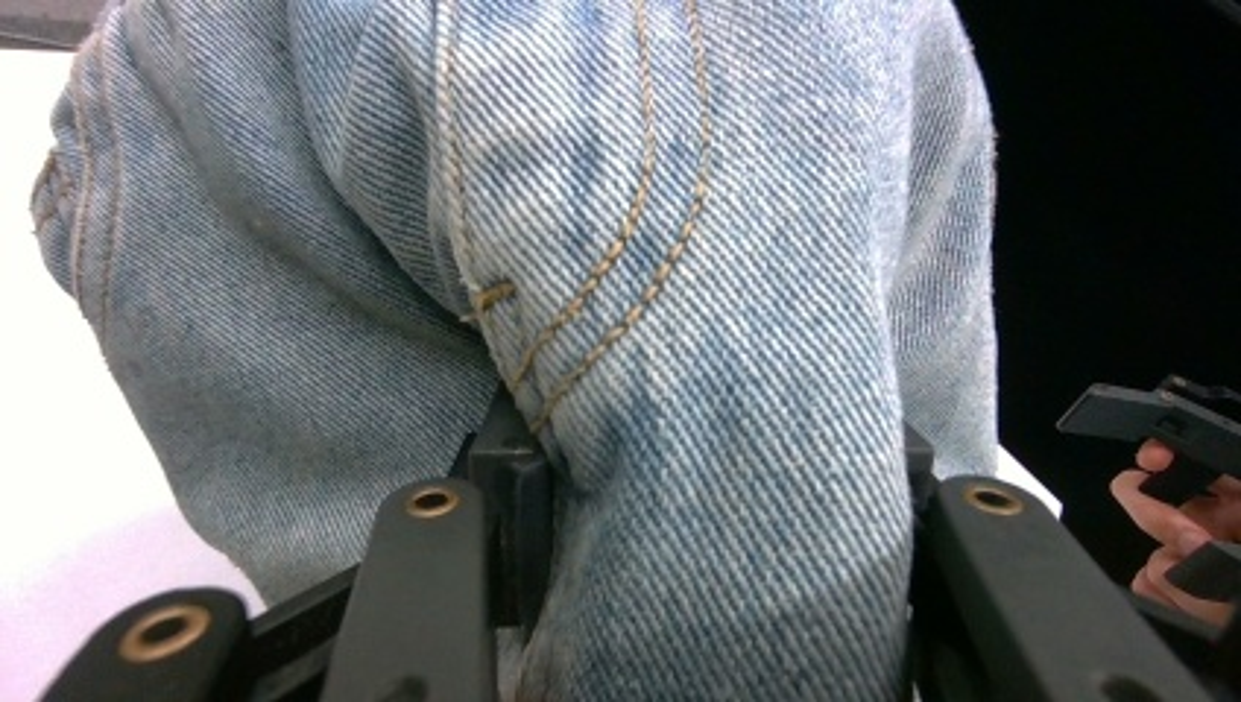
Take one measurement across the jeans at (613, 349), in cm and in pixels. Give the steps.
Actual size: about 15.3 cm
Edge pixels: (103, 349), (993, 349)
Size in the image = 993 - 103 = 890 px
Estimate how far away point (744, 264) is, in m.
0.07
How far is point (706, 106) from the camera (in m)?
0.07
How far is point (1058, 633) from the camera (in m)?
0.05
